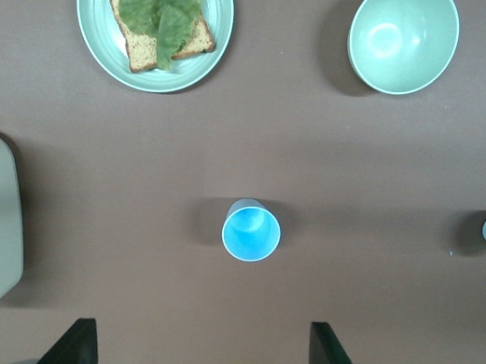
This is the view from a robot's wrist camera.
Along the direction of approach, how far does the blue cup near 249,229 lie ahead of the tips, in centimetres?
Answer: 38.6
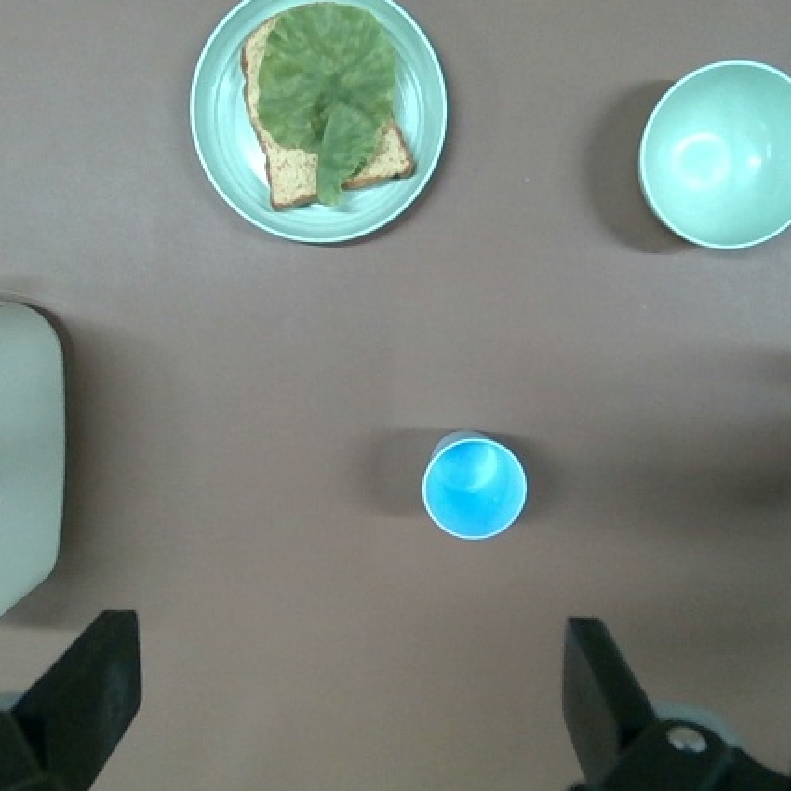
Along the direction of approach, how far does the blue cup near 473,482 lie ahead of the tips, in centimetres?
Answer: 43.7
